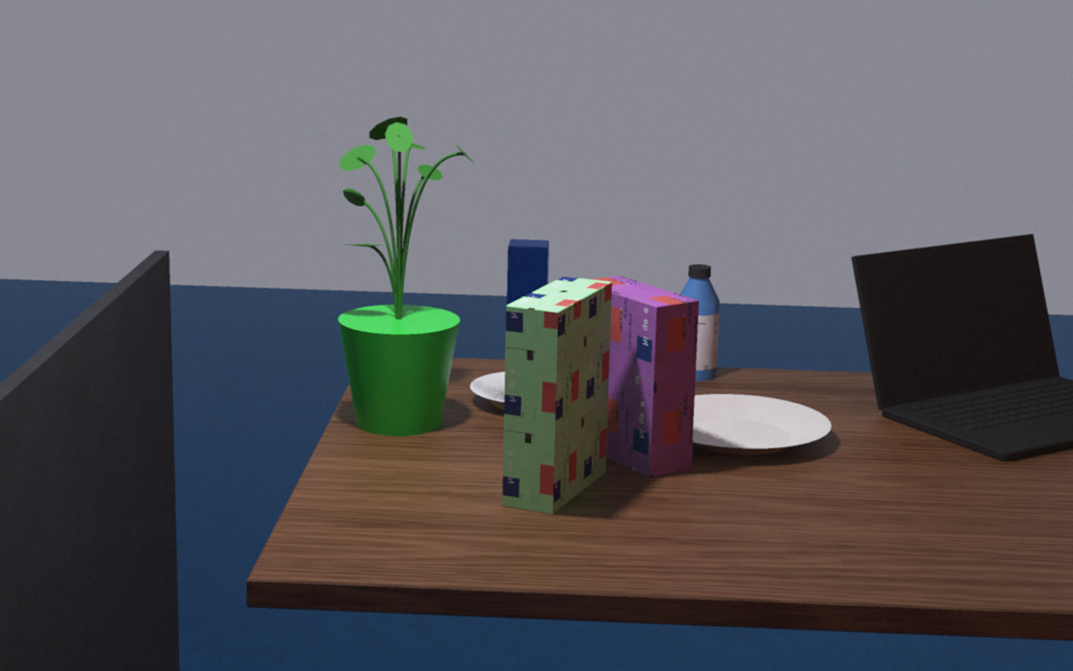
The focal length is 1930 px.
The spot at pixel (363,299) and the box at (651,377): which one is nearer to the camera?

box at (651,377)

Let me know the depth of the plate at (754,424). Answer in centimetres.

239

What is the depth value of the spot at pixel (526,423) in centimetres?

206

